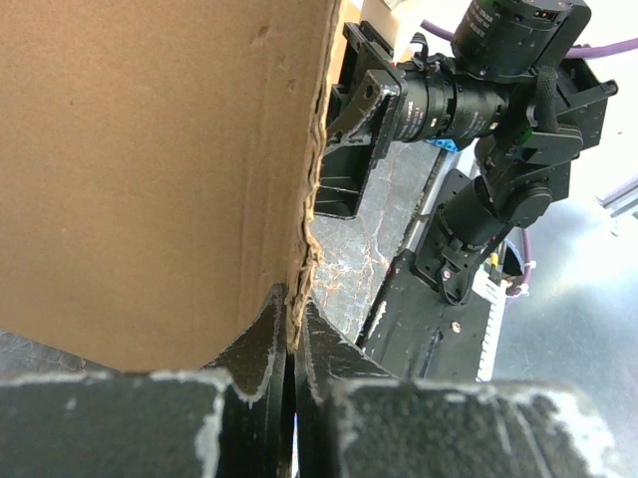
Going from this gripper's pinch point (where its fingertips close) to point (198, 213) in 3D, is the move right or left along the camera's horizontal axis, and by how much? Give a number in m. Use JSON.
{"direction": "left", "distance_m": 0.028}

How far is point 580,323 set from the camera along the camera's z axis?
1.742 ft

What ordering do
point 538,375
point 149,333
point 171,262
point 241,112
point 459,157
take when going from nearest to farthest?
1. point 241,112
2. point 171,262
3. point 149,333
4. point 538,375
5. point 459,157

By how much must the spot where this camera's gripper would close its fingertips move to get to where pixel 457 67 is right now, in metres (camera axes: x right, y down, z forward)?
(0.104, -0.138, 0.152)

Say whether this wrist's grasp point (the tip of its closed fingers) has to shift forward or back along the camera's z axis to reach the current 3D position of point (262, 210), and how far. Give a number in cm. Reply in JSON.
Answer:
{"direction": "back", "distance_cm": 2.5}

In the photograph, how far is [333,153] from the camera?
274mm

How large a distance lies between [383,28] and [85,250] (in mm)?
216

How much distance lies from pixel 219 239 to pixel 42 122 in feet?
0.197

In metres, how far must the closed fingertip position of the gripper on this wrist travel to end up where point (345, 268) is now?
0.263

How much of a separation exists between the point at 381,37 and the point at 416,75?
3.8 centimetres

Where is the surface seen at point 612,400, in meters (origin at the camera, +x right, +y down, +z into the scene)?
(0.319, 0.176, 0.480)

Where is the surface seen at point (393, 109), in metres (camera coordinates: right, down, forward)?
(0.042, -0.074, 0.247)

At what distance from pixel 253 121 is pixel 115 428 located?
0.090 meters

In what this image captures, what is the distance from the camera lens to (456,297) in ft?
1.459

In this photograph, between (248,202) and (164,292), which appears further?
(164,292)

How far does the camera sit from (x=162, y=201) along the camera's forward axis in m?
0.130

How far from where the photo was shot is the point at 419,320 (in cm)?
41.6

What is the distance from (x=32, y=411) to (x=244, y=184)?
0.094 meters

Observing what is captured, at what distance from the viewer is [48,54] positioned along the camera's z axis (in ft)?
0.336

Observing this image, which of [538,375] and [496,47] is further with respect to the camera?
[538,375]

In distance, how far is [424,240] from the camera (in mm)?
470

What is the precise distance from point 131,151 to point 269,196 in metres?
0.042

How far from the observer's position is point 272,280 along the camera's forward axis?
13.8 cm

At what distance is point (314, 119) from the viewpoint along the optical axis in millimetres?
105

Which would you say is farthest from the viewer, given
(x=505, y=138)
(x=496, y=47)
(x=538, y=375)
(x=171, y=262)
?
(x=538, y=375)

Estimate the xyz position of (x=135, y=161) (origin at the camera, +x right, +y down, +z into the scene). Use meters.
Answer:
(-0.053, -0.022, 0.121)
